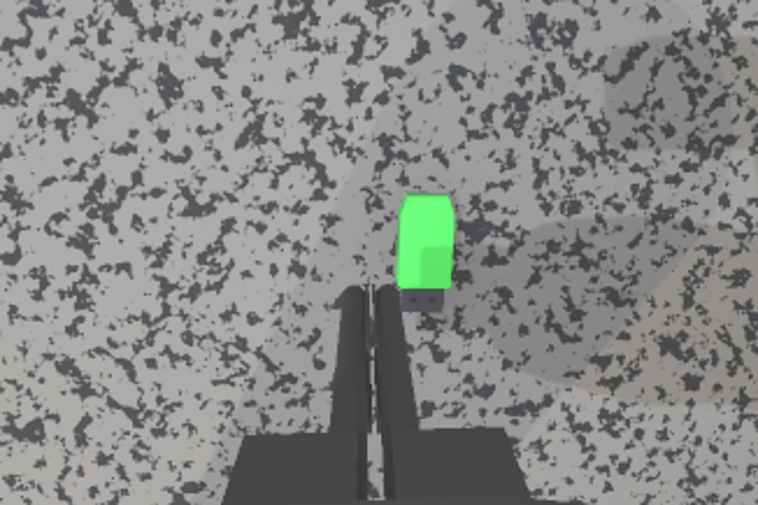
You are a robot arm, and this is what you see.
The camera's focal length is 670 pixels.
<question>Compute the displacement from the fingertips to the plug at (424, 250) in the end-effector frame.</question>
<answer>Estimate: 0.017 m right, 0.002 m up and 0.054 m forward.</answer>
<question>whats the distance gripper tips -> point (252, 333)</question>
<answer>Around 0.077 m to point (252, 333).</answer>
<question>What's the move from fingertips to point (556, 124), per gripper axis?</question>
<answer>You'd move 0.061 m right, 0.041 m up and 0.066 m forward.</answer>
